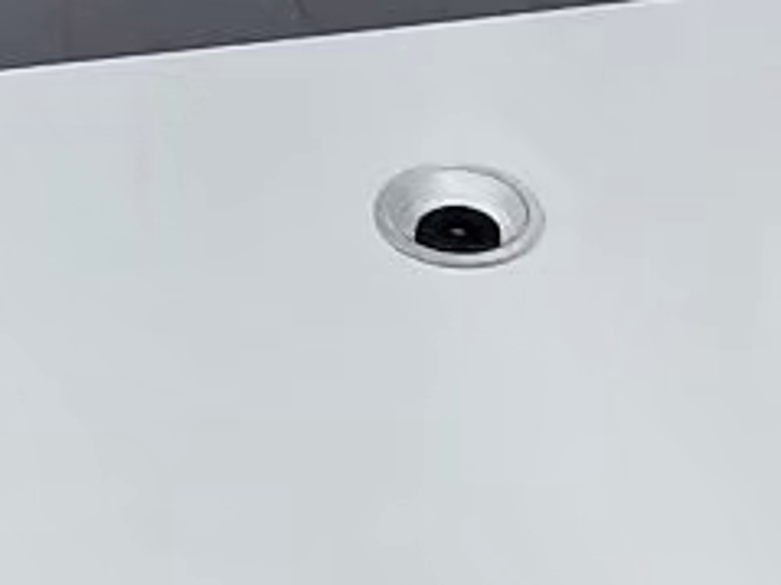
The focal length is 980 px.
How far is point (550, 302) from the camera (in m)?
0.332
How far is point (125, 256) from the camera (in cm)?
35.4
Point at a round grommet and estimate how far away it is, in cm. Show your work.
Pixel: (442, 214)
Endpoints: (377, 217), (540, 217)
Apparent size = 540 - 377 = 163 px
True size ≈ 6.1 cm
Distance from the camera = focal length · true size / apparent size = 980 · 6.1 / 163 = 36.7 cm
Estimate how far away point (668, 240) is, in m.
0.358
